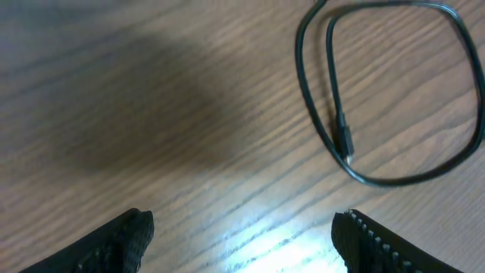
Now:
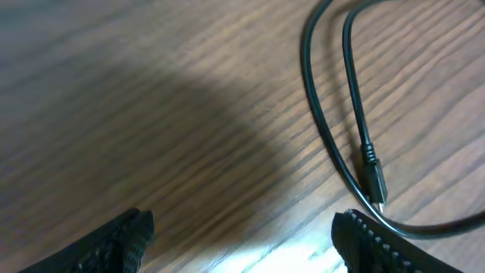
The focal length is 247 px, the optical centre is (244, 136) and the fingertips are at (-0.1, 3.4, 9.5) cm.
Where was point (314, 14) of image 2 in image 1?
[306, 18]
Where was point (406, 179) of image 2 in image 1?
[370, 143]
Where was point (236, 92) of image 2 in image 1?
[246, 72]
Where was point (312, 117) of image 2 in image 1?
[301, 94]
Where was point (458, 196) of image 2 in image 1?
[410, 159]
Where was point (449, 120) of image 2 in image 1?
[406, 102]
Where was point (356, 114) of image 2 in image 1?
[333, 93]
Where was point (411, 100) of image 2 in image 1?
[377, 85]
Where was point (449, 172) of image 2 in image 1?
[404, 140]
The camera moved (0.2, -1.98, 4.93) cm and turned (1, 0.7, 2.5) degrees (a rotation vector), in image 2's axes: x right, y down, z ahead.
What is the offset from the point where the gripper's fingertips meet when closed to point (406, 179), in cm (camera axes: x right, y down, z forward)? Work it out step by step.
In image 1: (370, 143)
Lens distortion: small
Corrected for the turn = (370, 143) rotated by (-1, -0.7, -2.5) degrees = (367, 142)
Disparity in x = 367 - 406 = -39 px
Pixels from centre = 367 - 244 = 123 px
Depth = (focal length · move right - pixels from centre · move ahead) / disparity = (247 · 0.2 - 123 · 4.93) / (-39) = (49.4 - 606.39) / (-39) = -556.99 / (-39) = 14.3 cm
Right of the camera = (x - centre x) · depth / focal length = (406 - 244) · 14.3 / 247 = 9.4 cm
Down from the camera = (y - centre y) · depth / focal length = (179 - 136) · 14.3 / 247 = 2.5 cm
From the fingertips = (right, down, depth) - fingertips = (9.4, 2.5, 14.3) - (-0.1, 3.4, 9.5) = (9.5, -0.9, 4.8) cm
Between the fingers? no
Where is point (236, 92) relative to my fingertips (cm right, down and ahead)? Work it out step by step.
In image 1: (246, 72)
Lens distortion: small
Corrected for the turn = (246, 72) rotated by (-1, -0.7, -2.5) degrees = (240, 77)
Disparity in y = 77 - 92 = -15 px
Pixels from centre = 77 - 136 = -59 px
Depth = (focal length · move down - pixels from centre · move ahead) / disparity = (247 · (-1.98) - (-59) · 4.93) / (-15) = (-489.06 - (-290.87)) / (-15) = -198.19 / (-15) = 13.2 cm
Right of the camera = (x - centre x) · depth / focal length = (236 - 244) · 13.2 / 247 = -0.4 cm
Down from the camera = (y - centre y) · depth / focal length = (92 - 136) · 13.2 / 247 = -2.4 cm
From the fingertips = (right, down, depth) - fingertips = (-0.4, -2.4, 13.2) - (-0.1, 3.4, 9.5) = (-0.3, -5.8, 3.7) cm
Between the fingers? no
